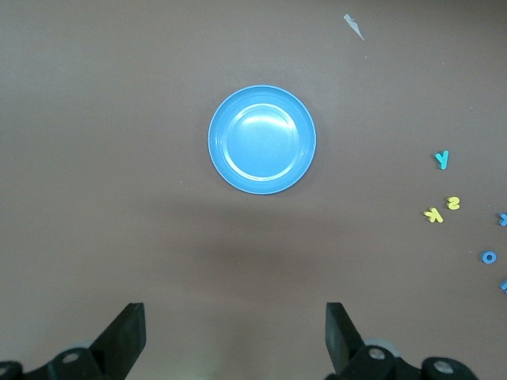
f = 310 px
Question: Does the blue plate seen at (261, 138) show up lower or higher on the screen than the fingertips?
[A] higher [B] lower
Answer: [A] higher

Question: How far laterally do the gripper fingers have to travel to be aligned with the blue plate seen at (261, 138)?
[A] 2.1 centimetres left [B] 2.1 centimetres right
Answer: [B] 2.1 centimetres right

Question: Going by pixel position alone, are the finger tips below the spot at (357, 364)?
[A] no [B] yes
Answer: [A] no

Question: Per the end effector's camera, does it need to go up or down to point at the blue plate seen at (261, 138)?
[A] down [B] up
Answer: [B] up

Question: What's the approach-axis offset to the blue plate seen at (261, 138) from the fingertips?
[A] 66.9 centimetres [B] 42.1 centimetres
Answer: [B] 42.1 centimetres

